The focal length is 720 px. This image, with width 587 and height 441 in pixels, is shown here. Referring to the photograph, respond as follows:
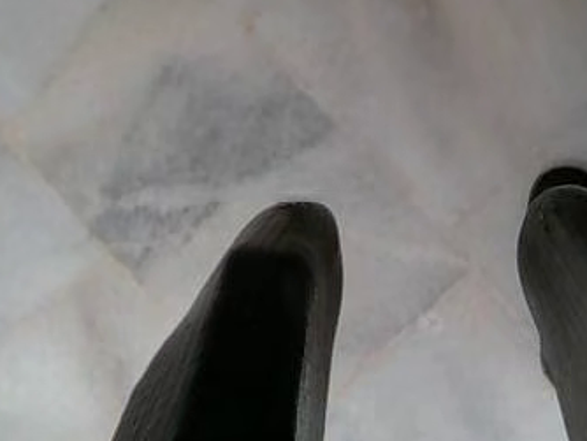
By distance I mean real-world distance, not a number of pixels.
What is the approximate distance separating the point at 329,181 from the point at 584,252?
603mm

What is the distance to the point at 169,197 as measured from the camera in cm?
72.2

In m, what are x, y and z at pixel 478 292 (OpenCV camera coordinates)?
(0.170, 0.066, 0.644)

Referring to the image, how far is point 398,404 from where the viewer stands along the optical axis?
0.670 metres

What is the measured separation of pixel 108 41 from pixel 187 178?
162mm

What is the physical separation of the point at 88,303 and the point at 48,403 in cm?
11.2

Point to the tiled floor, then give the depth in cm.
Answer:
(162, 16), 71.5 cm

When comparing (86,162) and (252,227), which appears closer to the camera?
(252,227)

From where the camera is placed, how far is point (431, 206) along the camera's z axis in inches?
25.66

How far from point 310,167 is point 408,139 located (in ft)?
0.320

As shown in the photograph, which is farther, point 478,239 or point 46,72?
point 46,72

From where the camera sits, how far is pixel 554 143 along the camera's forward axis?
619mm

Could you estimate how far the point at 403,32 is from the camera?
0.651m

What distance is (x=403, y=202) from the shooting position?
2.161ft

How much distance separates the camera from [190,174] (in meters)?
0.714

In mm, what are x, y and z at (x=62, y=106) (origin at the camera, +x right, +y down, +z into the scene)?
(-232, -117, 749)

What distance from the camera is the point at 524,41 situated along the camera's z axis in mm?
621

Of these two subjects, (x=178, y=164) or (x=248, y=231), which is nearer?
(x=248, y=231)
